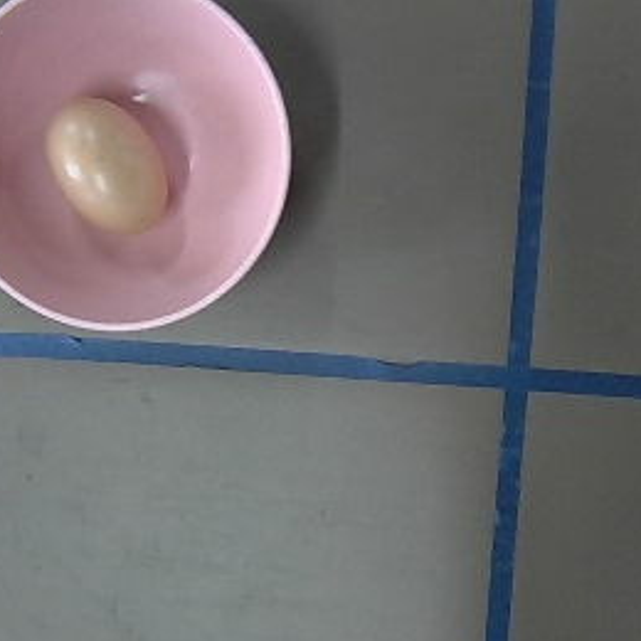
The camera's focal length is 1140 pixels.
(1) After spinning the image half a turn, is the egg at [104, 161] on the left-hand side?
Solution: no
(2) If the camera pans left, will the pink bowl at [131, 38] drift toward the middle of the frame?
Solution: yes
